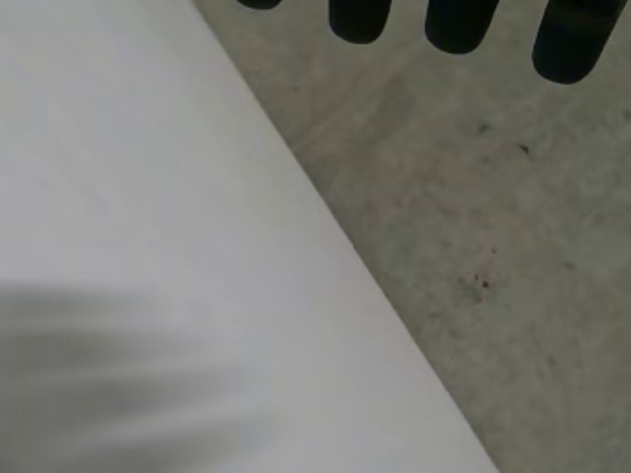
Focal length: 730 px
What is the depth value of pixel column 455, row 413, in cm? Relative to the camera, pixel column 455, row 413 sits at a depth of 61.3 cm.
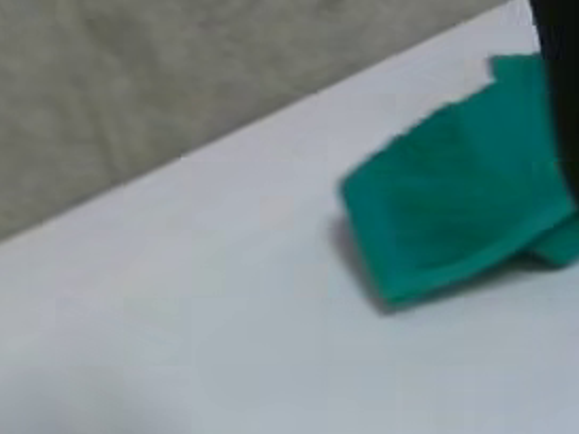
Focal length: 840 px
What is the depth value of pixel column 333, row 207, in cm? Relative to the camera, pixel column 333, row 207 sits at a depth of 46.8 cm.
